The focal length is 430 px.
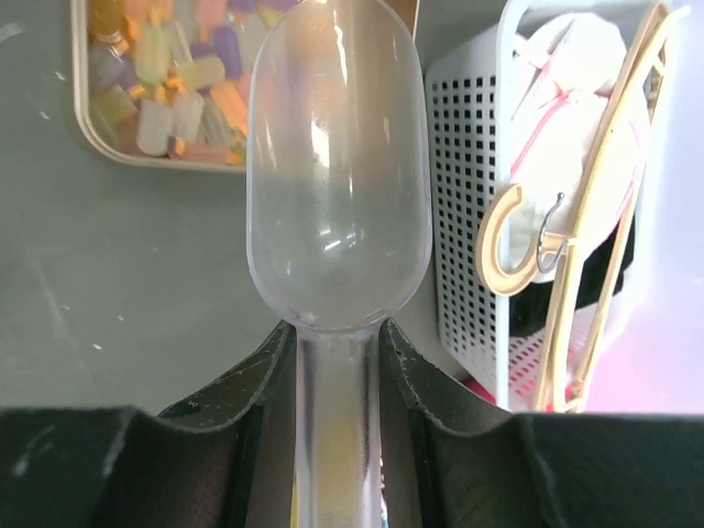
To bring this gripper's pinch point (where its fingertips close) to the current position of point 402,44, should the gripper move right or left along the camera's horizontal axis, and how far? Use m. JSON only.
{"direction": "right", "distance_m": 0.020}

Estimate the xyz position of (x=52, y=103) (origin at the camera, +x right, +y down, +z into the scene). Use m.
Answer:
(-0.151, -0.083, 0.215)

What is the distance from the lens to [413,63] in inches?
5.61

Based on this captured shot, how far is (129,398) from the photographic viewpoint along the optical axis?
273 mm

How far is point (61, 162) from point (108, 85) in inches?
1.91

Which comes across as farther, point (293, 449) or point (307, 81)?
point (307, 81)

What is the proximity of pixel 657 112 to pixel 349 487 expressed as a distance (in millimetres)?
432

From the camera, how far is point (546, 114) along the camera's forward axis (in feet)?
1.037

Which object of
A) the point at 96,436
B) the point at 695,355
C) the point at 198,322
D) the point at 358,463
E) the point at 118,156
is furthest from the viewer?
the point at 695,355

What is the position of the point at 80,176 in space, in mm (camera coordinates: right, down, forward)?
(-146, -49, 229)

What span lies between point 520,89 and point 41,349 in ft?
1.156

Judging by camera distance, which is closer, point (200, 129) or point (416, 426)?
point (416, 426)

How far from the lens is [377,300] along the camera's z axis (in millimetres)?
131

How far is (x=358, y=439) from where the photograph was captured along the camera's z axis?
0.125 m

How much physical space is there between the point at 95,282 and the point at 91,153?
7.2 centimetres

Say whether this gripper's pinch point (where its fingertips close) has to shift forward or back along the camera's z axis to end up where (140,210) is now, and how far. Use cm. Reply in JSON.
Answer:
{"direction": "forward", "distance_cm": 10.2}

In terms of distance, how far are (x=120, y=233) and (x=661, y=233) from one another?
512mm

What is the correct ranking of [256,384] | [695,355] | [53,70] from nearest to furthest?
[256,384] < [53,70] < [695,355]

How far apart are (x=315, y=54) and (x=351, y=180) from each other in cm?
4.6

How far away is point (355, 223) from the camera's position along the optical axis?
13.4 centimetres

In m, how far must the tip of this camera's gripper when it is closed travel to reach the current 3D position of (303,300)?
0.025

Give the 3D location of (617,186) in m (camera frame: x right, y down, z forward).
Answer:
(0.232, -0.071, 0.373)

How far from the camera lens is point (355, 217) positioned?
0.441 ft

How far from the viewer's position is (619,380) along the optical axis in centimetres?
55.1

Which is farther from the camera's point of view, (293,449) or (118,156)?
(118,156)

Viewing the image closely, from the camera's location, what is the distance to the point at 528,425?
3.4 cm

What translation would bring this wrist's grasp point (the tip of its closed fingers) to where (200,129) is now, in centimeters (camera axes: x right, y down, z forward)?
(-8.4, -10.1, 10.1)
